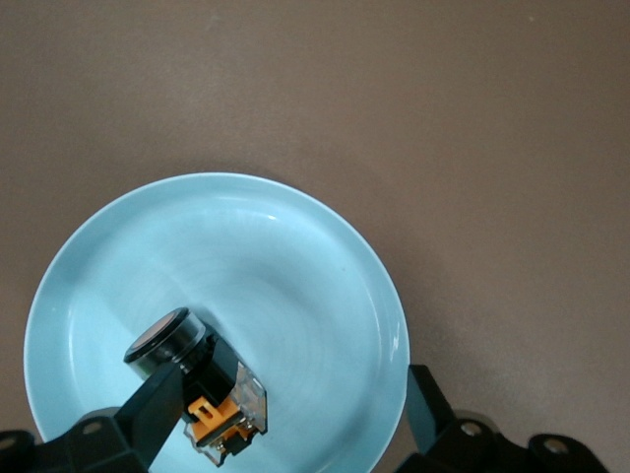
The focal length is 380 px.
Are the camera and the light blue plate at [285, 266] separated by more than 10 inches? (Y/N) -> N
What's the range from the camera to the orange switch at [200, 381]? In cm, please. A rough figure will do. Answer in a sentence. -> From the lens, the orange switch at [200, 381] is about 17 centimeters away.
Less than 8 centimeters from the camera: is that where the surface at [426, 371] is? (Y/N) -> N
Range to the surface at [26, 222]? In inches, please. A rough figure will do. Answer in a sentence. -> The surface at [26, 222] is at a depth of 8 inches.
